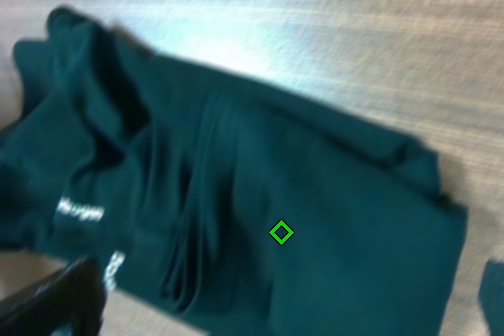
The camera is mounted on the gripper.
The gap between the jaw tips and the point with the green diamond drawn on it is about 16.3 centimetres.
